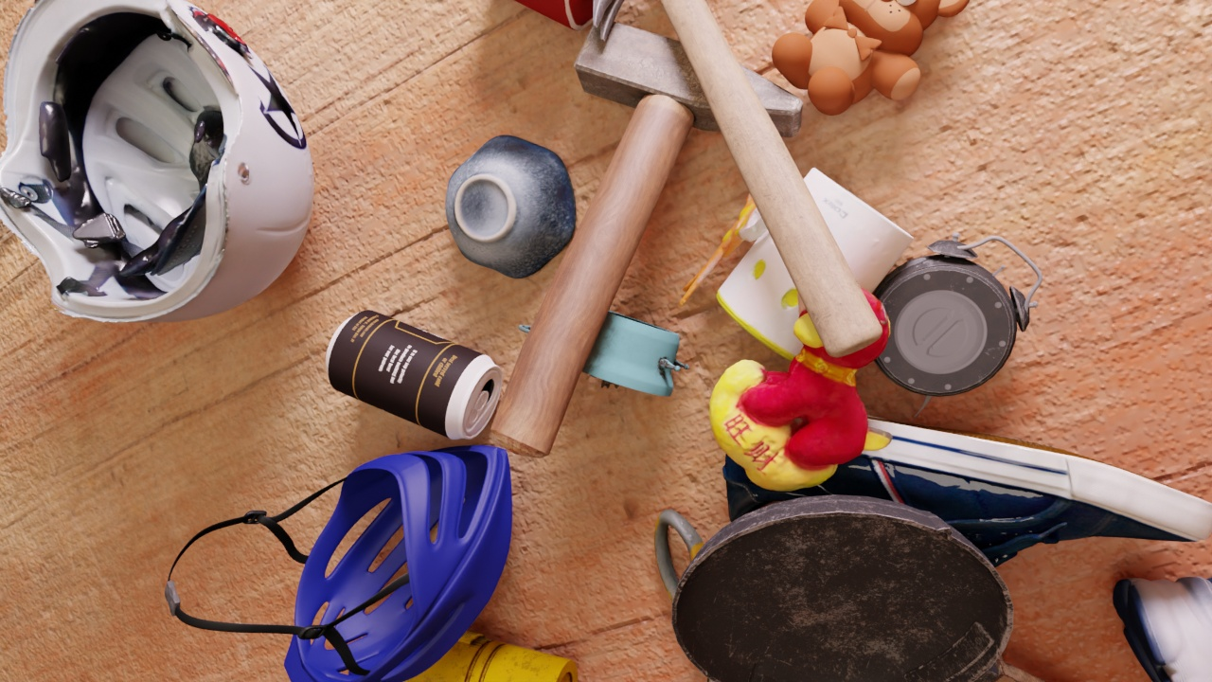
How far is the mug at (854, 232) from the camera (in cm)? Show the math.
Opposite edges: (861, 199), (747, 332)
True size across the line of sight ≈ 11.6 cm
Apparent size = sqrt((861 - 747)^2 + (332 - 199)^2) = 175 px
Focal length ≈ 870 px
Distance from the camera = focal length * true size / apparent size = 870 * 11.6 / 175 = 57.7 cm
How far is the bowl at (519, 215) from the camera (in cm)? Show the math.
Opposite edges: (510, 135), (510, 277)
True size across the line of sight ≈ 10.8 cm
Apparent size = 277 - 135 = 142 px
Distance from the camera = focal length * true size / apparent size = 870 * 10.8 / 142 = 66.2 cm
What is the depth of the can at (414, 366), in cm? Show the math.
Opposite edges: (331, 338), (496, 408)
True size across the line of sight ≈ 14.4 cm
Apparent size = sqrt((496 - 331)^2 + (408 - 338)^2) = 179 px
Distance from the camera = focal length * true size / apparent size = 870 * 14.4 / 179 = 70.0 cm
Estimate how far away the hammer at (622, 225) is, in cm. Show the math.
Opposite edges: (677, 41), (507, 447)
True size across the line of sight ≈ 29.4 cm
Apparent size = sqrt((677 - 507)^2 + (447 - 41)^2) = 440 px
Distance from the camera = focal length * true size / apparent size = 870 * 29.4 / 440 = 58.1 cm
